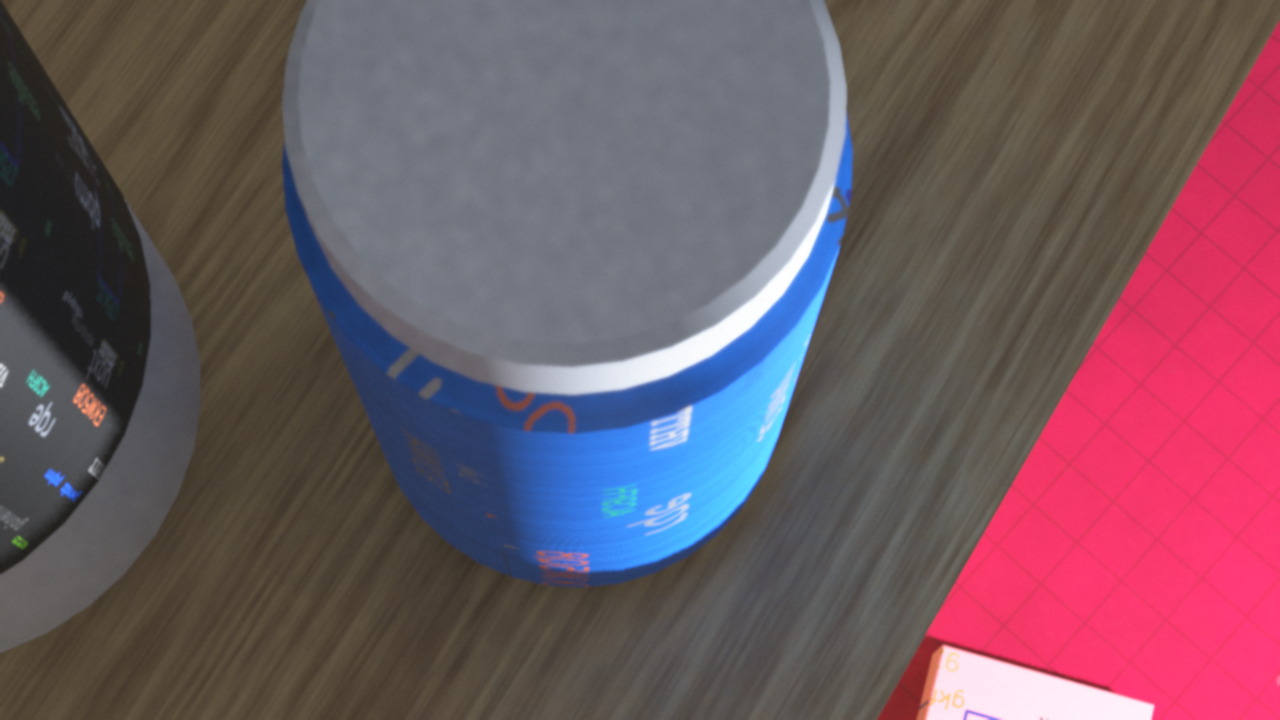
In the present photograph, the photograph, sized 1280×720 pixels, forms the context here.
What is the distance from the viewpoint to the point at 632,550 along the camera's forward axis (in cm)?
31.1

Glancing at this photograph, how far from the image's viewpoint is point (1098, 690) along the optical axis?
33.91 inches

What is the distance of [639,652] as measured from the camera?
13.29 inches

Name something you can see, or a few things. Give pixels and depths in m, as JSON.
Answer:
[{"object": "jar", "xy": [569, 255], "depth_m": 0.222}]

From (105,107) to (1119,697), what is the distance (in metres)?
0.604

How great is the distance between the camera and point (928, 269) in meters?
0.356

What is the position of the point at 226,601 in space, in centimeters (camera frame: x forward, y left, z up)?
(33.9, 6.7, -3.9)

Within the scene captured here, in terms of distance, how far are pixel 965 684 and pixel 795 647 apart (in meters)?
0.541

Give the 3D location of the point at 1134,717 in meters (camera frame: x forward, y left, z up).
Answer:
(0.858, -0.202, -0.146)

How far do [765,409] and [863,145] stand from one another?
4.01 inches

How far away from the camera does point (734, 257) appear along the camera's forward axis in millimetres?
222

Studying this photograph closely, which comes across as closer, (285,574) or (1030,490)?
(285,574)

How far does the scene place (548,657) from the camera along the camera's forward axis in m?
0.337

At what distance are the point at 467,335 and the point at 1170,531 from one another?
0.737 metres

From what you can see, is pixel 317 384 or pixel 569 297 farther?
pixel 317 384

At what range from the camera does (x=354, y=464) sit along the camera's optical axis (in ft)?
1.134

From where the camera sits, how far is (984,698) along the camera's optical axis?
0.860 m

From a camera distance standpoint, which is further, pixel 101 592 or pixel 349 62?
pixel 101 592
